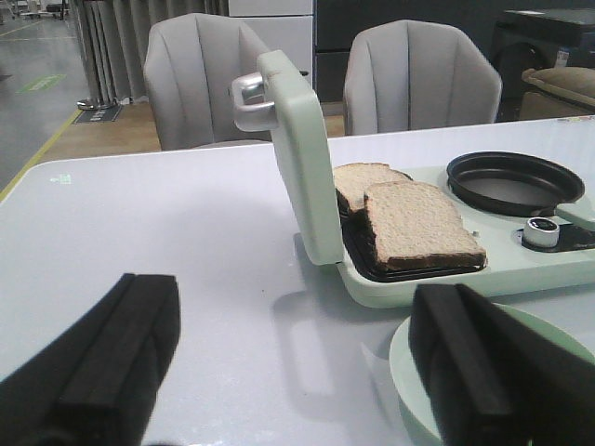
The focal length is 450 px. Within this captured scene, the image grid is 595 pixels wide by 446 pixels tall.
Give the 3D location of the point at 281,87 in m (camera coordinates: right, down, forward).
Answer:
(-0.015, -0.099, 0.394)

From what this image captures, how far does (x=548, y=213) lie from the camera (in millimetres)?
534

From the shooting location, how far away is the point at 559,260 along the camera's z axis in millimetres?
466

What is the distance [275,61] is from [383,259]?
0.237m

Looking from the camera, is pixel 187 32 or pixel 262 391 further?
pixel 187 32

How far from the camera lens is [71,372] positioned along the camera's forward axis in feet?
0.244

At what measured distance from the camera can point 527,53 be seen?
2.099m

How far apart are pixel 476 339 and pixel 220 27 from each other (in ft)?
5.738

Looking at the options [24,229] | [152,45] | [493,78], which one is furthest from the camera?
[152,45]

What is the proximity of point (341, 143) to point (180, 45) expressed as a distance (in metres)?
0.958

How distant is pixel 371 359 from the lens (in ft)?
1.409

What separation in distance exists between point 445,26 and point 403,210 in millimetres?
1116

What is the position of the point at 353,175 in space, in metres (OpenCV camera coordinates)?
(0.077, -0.038, 0.631)

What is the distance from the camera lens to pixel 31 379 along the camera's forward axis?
72mm

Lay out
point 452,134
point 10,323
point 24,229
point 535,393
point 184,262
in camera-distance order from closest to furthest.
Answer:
point 535,393
point 10,323
point 184,262
point 24,229
point 452,134

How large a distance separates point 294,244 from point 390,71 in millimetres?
972

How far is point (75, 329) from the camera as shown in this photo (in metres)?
0.086

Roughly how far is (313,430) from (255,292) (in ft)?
0.597

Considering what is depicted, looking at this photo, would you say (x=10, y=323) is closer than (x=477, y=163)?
Yes

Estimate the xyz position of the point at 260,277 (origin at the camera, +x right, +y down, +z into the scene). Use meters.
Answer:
(-0.045, 0.090, 0.544)

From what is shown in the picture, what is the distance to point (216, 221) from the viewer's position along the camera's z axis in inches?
26.19

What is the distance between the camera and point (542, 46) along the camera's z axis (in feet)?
6.609

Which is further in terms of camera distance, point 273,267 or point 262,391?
point 273,267
